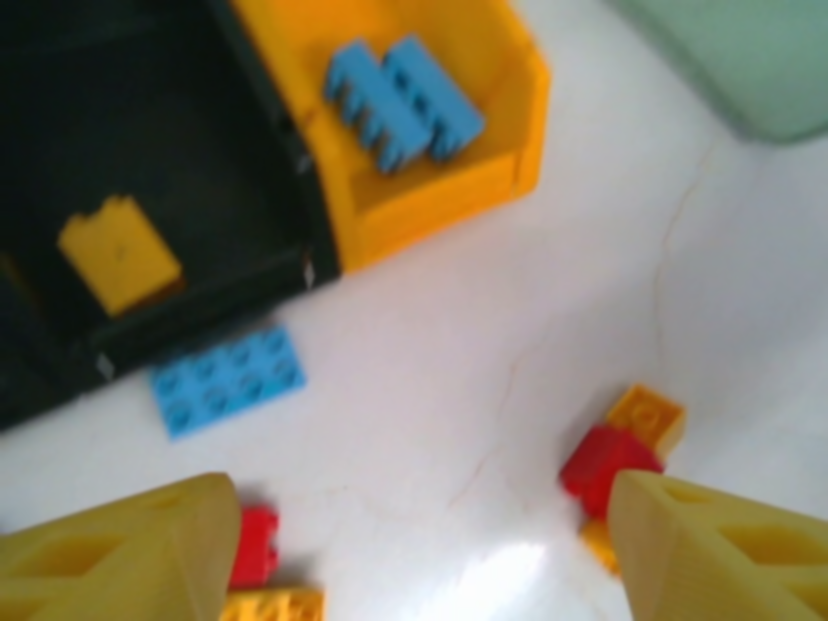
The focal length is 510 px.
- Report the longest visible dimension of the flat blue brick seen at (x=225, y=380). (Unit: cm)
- Roughly 6.3 centimetres.
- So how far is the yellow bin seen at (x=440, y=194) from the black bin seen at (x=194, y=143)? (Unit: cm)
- Roughly 12.9 centimetres.
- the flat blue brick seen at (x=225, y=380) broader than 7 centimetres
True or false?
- False.
